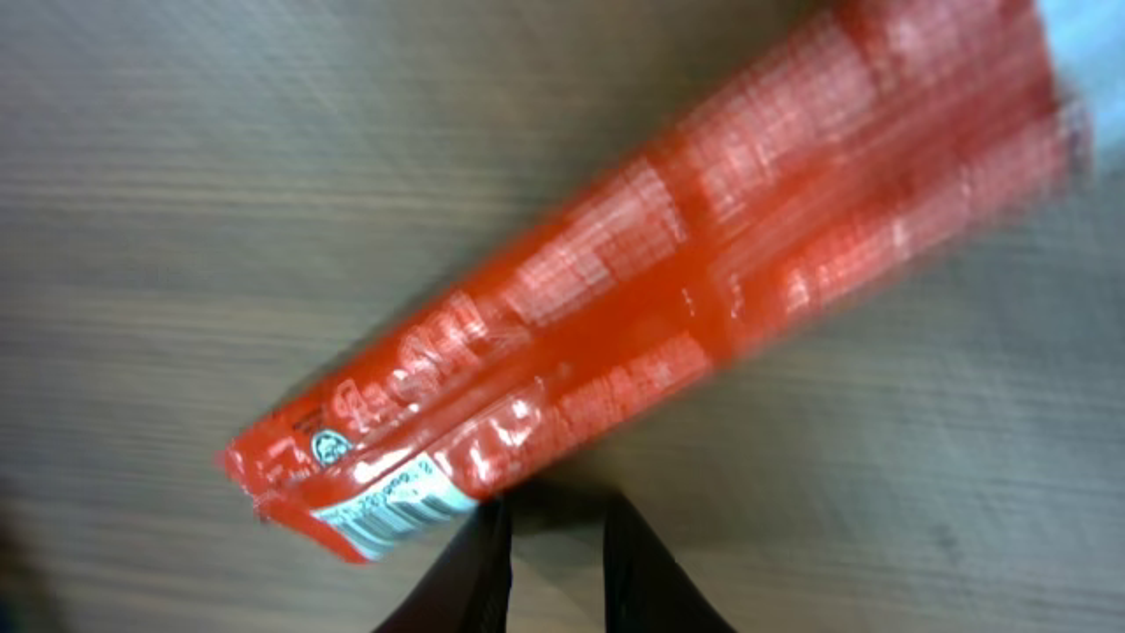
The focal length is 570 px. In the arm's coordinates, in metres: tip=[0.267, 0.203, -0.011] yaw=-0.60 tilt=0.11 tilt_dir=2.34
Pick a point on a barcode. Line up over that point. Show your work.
Barcode: at (415, 500)
Going straight down, the gripper lands at: (557, 516)
Offset right in the picture ≈ -0.020 m
Offset up in the picture ≈ 0.011 m
Picture right, in the arm's axes = (cos(yaw), sin(yaw)) = (cos(-0.60), sin(-0.60)) = (0.825, -0.565)
Picture up, in the arm's axes = (-sin(yaw), cos(yaw)) = (0.565, 0.825)
Move = offset right × picture right + offset up × picture up = -0.020 × (0.825, -0.565) + 0.011 × (0.565, 0.825) = (-0.010, 0.020) m
Goal = tip + move = (0.267, 0.203) + (-0.010, 0.020) = (0.257, 0.223) m
Distance to move = √((-0.010)² + 0.020²) = 0.022 m
Lined up before the move (within 0.02 m)? 0.022 ≥ 0.02, so no
